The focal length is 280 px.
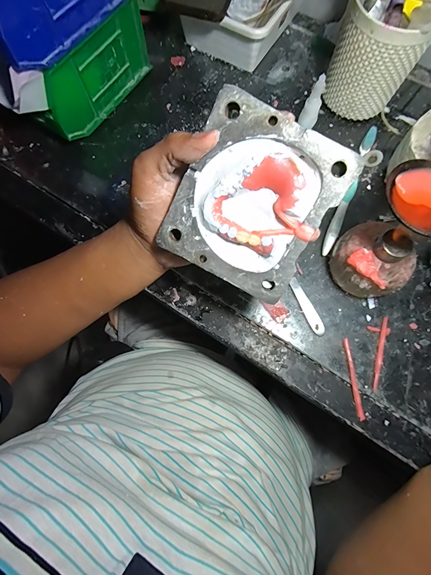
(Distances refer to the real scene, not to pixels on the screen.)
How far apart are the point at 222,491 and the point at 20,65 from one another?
0.43 metres

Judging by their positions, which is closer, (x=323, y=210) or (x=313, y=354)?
(x=323, y=210)

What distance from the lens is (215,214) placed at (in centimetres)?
22.2

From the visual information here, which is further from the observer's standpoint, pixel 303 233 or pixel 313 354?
pixel 313 354

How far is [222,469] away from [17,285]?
0.897 ft

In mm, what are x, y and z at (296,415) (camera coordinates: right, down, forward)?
(122, 192, 417)

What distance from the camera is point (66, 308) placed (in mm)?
281

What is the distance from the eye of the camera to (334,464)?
0.44 metres

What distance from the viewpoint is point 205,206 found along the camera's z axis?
0.716 feet

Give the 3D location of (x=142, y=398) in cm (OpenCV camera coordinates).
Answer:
(-8.3, 12.7, 31.8)

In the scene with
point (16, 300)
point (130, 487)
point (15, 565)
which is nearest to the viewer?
point (15, 565)

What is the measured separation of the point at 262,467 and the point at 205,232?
25.3 centimetres

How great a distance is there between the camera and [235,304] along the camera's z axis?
308 mm

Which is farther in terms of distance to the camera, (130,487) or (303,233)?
(130,487)

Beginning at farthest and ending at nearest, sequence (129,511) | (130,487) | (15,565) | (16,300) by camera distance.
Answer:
(16,300) > (130,487) > (129,511) > (15,565)

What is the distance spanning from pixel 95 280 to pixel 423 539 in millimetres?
368

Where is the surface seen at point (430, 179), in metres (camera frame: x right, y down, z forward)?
(0.181, -0.091, 0.233)

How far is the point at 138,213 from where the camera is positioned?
8.95 inches

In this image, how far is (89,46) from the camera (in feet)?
0.98

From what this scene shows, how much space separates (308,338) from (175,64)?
413 mm

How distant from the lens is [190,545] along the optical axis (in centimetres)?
21.2

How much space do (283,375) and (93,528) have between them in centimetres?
19.9

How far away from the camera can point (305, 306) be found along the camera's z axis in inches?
12.05
